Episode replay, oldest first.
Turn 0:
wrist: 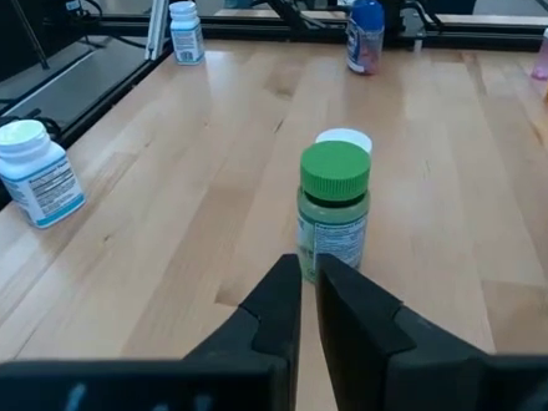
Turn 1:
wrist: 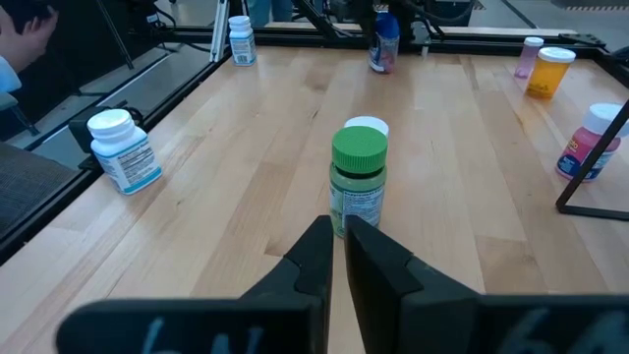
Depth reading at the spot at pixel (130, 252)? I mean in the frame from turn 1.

Roughly 12 inches

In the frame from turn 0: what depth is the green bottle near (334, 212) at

Roughly 10 inches

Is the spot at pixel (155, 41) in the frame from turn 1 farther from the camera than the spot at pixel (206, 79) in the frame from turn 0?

Yes

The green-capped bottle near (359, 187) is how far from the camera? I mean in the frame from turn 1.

Roughly 10 inches

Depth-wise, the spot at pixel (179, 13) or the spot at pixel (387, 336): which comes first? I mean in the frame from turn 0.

The spot at pixel (387, 336)

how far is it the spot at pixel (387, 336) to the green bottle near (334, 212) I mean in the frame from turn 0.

Roughly 7 inches

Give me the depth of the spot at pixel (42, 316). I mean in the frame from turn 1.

Roughly 10 inches

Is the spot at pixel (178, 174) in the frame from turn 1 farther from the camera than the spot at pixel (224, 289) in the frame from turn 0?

Yes

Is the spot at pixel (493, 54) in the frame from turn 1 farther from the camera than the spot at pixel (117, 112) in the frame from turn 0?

Yes

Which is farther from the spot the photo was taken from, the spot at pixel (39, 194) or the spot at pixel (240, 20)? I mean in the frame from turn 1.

The spot at pixel (240, 20)

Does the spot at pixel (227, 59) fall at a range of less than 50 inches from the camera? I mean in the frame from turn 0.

Yes

